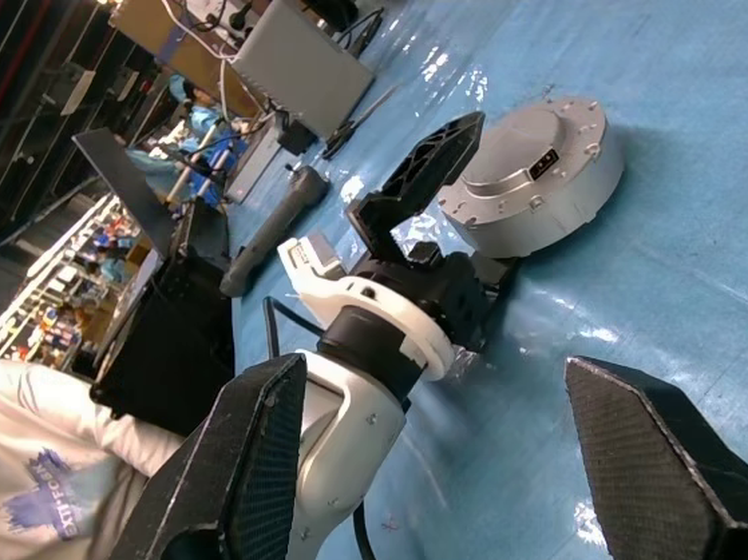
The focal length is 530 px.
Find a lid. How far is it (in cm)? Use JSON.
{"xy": [522, 141], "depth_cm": 26.5}
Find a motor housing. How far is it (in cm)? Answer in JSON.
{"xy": [535, 166], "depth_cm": 25.0}
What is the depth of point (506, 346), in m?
0.274
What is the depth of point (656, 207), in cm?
24.3
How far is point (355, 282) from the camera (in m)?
0.232
